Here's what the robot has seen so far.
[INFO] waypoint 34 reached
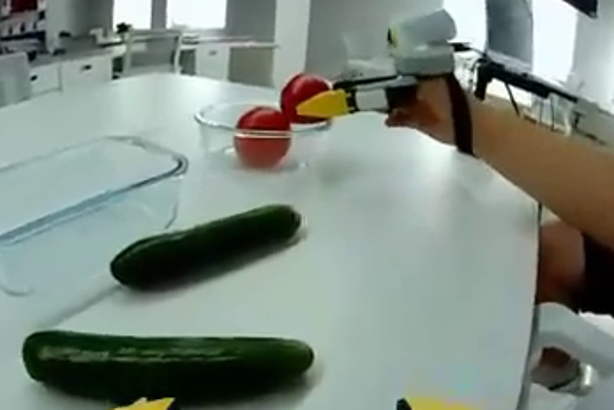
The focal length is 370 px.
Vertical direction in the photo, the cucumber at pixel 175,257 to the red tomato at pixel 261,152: up.
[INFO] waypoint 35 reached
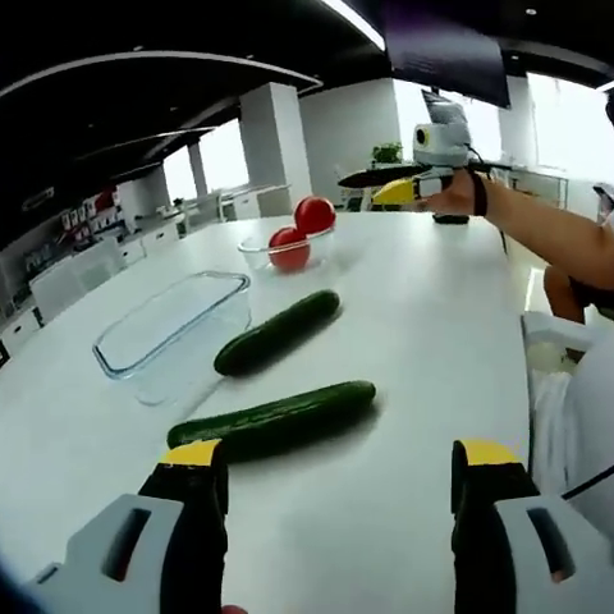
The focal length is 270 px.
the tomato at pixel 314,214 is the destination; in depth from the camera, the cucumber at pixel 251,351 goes farther
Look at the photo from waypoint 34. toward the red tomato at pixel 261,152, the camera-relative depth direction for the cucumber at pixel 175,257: farther
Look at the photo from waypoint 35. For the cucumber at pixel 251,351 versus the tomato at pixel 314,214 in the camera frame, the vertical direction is down.
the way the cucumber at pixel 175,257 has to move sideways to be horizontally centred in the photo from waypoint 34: right.
